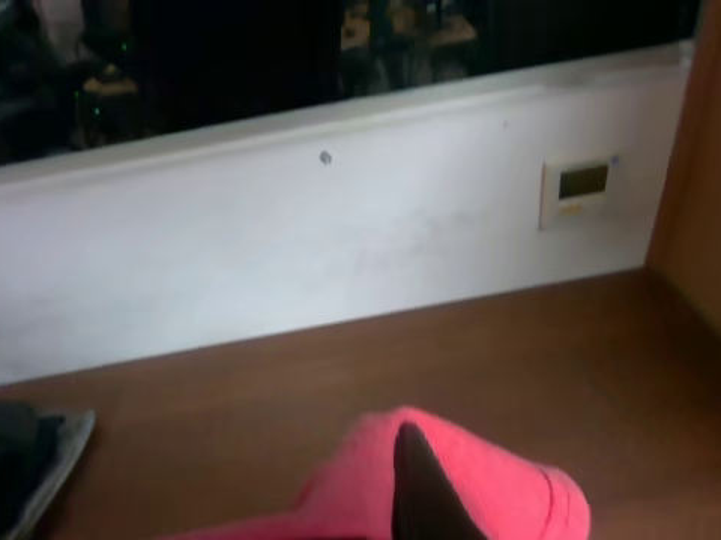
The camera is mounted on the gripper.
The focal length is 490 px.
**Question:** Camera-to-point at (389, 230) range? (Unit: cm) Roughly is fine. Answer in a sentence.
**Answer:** The photo places the point at (389, 230) at a depth of 82 cm.

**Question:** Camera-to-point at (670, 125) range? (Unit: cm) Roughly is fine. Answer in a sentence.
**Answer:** The photo places the point at (670, 125) at a depth of 74 cm.

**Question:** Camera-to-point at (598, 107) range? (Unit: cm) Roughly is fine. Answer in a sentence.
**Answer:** The photo places the point at (598, 107) at a depth of 71 cm.

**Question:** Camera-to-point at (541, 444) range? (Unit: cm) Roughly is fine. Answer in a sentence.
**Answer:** The photo places the point at (541, 444) at a depth of 67 cm.

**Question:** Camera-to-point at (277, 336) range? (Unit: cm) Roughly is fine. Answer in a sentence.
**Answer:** The photo places the point at (277, 336) at a depth of 94 cm.

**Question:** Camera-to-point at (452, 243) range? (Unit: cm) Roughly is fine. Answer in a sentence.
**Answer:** The photo places the point at (452, 243) at a depth of 84 cm.

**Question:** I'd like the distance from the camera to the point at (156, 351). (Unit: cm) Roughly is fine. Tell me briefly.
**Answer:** The depth of the point at (156, 351) is 94 cm.

